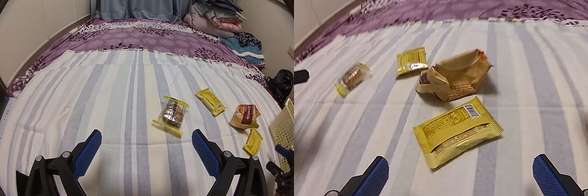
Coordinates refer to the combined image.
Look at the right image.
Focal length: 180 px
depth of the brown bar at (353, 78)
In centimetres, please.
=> 26.8 centimetres
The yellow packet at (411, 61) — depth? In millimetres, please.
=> 276 millimetres
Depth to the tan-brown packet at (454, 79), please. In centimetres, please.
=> 20.7 centimetres
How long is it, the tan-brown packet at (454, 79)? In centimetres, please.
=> 9.4 centimetres
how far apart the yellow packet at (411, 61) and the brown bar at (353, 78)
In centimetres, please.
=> 10.9 centimetres
